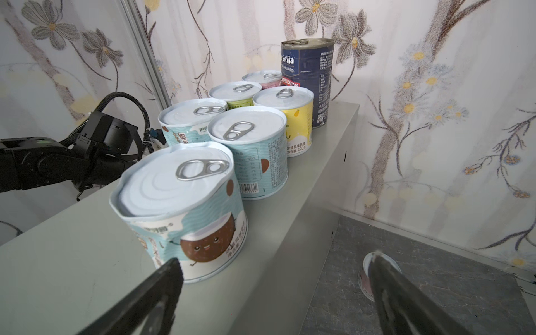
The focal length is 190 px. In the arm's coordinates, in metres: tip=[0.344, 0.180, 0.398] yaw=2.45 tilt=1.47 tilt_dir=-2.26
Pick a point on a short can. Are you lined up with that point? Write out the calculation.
Short can: pixel (185, 119)
Where the gripper would land if it went straight down: (278, 306)
Offset right in the image ≈ -0.093 m
Offset up in the image ≈ 0.142 m
Image right, in the arm's axes = (cos(yaw), sin(yaw)) = (cos(2.45), sin(2.45)) = (-0.770, 0.638)
Image up, in the arm's axes = (-sin(yaw), cos(yaw)) = (-0.638, -0.770)
Move = offset right × image right + offset up × image up = -0.093 × (-0.770, 0.638) + 0.142 × (-0.638, -0.770) = (-0.019, -0.169) m
New position = tip + move = (0.344, 0.180) + (-0.019, -0.169) = (0.325, 0.011) m
Length of the move = √((-0.019)² + (-0.169)²) = 0.170 m
Lined up (within 0.02 m)? 0.170 ≥ 0.02, so no
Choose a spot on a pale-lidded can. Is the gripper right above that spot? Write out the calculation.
Pale-lidded can: pixel (248, 128)
Where the gripper would land if it went straight down: (278, 306)
Offset right in the image ≈ -0.020 m
Offset up in the image ≈ 0.109 m
Image right, in the arm's axes = (cos(yaw), sin(yaw)) = (cos(2.45), sin(2.45)) = (-0.770, 0.638)
Image up, in the arm's axes = (-sin(yaw), cos(yaw)) = (-0.638, -0.770)
Move = offset right × image right + offset up × image up = -0.020 × (-0.770, 0.638) + 0.109 × (-0.638, -0.770) = (-0.054, -0.097) m
New position = tip + move = (0.344, 0.180) + (-0.054, -0.097) = (0.290, 0.083) m
Length of the move = √((-0.054)² + (-0.097)²) = 0.111 m
Lined up (within 0.02 m)? 0.111 ≥ 0.02, so no
